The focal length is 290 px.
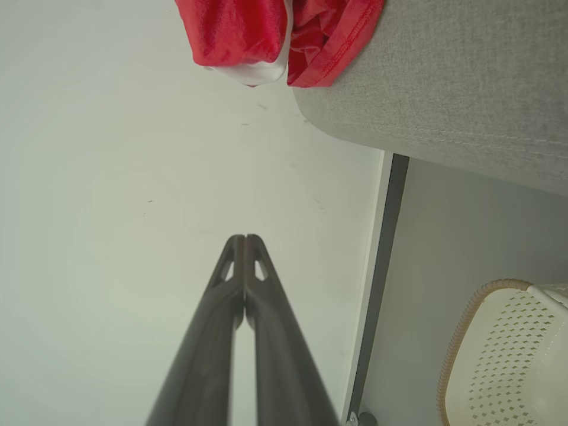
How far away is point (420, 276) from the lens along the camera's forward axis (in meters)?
0.688

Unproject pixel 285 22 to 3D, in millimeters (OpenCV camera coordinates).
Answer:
(1, -132, 209)

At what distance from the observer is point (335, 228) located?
715 millimetres

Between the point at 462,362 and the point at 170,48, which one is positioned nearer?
the point at 462,362

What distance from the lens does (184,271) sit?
2.217 feet

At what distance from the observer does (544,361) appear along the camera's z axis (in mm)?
424

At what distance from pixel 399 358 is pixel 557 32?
821 millimetres

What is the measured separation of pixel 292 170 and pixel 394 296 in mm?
441

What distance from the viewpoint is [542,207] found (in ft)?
1.443

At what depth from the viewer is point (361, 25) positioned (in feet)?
0.693

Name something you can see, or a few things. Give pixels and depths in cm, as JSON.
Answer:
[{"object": "seat", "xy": [470, 88], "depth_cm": 16.0}]

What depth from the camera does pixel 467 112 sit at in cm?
16.9

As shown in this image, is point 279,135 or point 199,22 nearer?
point 199,22

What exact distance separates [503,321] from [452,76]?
0.374 meters

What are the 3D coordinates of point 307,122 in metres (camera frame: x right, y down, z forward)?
(0.048, -0.184, 0.612)

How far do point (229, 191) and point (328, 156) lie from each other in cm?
22.7

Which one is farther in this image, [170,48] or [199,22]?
[170,48]

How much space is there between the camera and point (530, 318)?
39.0 centimetres
